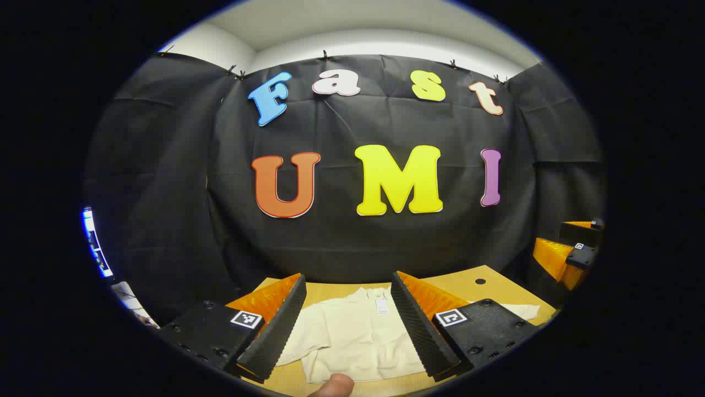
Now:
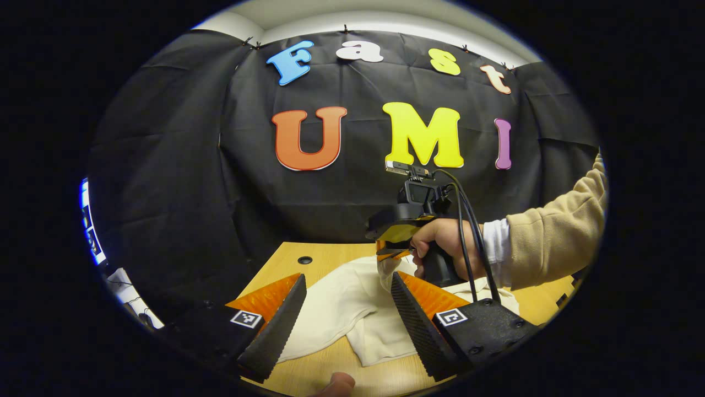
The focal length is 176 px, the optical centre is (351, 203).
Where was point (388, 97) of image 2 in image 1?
[361, 138]
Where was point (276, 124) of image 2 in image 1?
[255, 170]
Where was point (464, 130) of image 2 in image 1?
[444, 169]
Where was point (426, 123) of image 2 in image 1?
[401, 167]
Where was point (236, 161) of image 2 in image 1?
[221, 204]
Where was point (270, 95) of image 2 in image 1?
[250, 136]
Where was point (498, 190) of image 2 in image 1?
[486, 225]
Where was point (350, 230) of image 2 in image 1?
[326, 273]
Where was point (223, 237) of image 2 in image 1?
[214, 270]
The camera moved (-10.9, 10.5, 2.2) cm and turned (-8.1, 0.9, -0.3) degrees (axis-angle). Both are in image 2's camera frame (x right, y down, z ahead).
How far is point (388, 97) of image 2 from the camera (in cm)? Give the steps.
Match in image 1: (361, 138)
Lens distortion: too large to triangulate
Estimated depth ≈ 55.2 cm
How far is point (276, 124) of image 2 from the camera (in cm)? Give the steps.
Match in image 1: (255, 170)
Lens distortion: too large to triangulate
Estimated depth ≈ 58.8 cm
